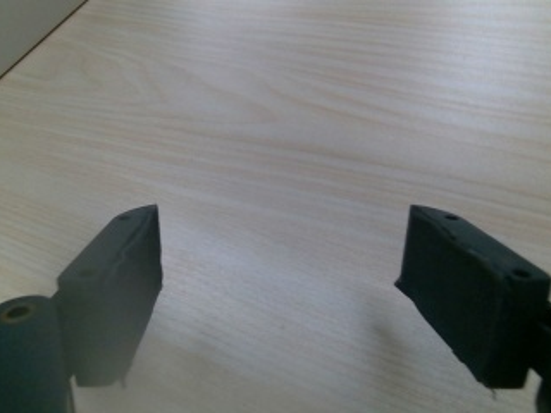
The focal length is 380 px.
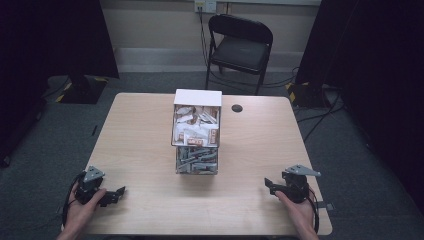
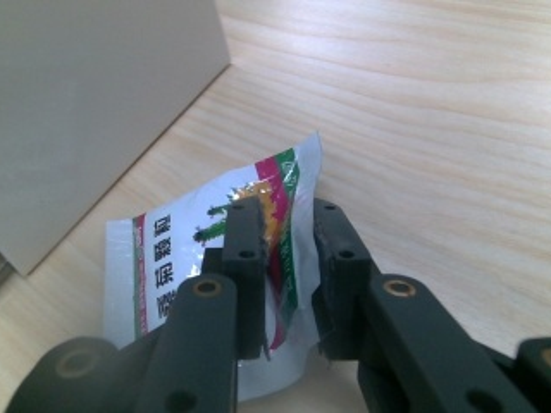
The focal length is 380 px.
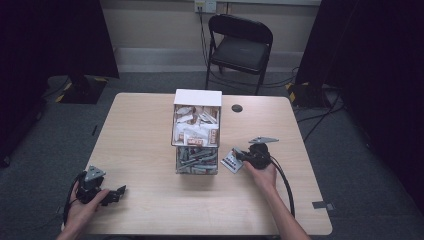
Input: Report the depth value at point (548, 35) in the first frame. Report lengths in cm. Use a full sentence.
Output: Along the camera's viewing axis, point (548, 35) in the first frame is 20.4 cm out.
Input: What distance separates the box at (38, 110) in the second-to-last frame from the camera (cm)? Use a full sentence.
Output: From the lens, the box at (38, 110) in the second-to-last frame is about 10.9 cm away.
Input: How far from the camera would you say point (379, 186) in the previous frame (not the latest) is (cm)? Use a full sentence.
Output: The distance from the camera to point (379, 186) in the previous frame (not the latest) is 13.4 cm.
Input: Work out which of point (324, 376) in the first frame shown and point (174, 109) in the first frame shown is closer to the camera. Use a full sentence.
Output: Weighing point (324, 376) in the first frame shown against point (174, 109) in the first frame shown for camera distance, the nearer is point (324, 376) in the first frame shown.
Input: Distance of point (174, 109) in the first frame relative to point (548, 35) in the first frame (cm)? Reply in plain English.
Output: Straight-line distance, point (548, 35) in the first frame to point (174, 109) in the first frame: 19.7 cm.
